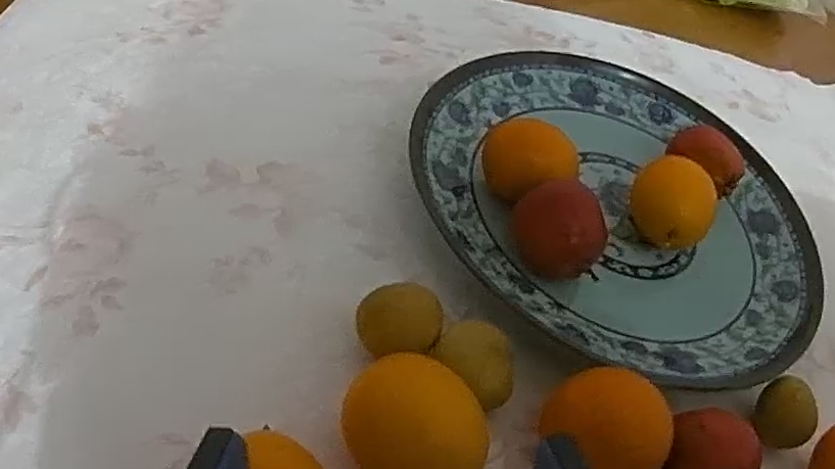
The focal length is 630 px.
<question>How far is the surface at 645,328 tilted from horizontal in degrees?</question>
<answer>7°.</answer>
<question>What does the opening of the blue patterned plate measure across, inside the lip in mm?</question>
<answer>164 millimetres.</answer>
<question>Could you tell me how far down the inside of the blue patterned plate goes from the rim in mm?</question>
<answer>14 millimetres.</answer>
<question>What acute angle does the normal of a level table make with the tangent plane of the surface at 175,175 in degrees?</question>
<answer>90°.</answer>
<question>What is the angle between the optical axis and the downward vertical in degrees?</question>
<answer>44°.</answer>
